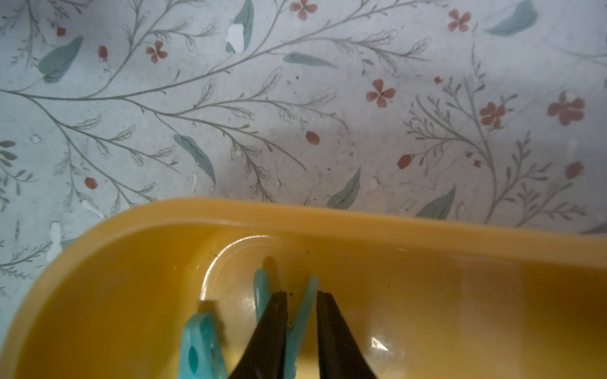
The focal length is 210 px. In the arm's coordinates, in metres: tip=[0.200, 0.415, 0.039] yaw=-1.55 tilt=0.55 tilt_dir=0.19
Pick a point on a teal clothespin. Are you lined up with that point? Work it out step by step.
Teal clothespin: pixel (304, 315)
Where the gripper would land: (304, 294)
Gap right in the picture ≈ 0.000 m
Gap up in the picture ≈ -0.009 m
Picture right, in the arm's axes = (cos(yaw), sin(yaw)) = (cos(-1.55), sin(-1.55)) = (0.021, -1.000)
Picture up, in the arm's axes = (-sin(yaw), cos(yaw)) = (1.000, 0.021)
Move = gap right × picture right + gap up × picture up = 0.000 × (0.021, -1.000) + (-0.009) × (1.000, 0.021) = (-0.009, 0.000) m
New position = tip + move = (0.200, 0.415) + (-0.009, 0.000) = (0.191, 0.415) m
Distance to move = √((-0.009)² + 0.000²) = 0.009 m
Lined up (within 0.02 m)? 0.009 < 0.02, so yes
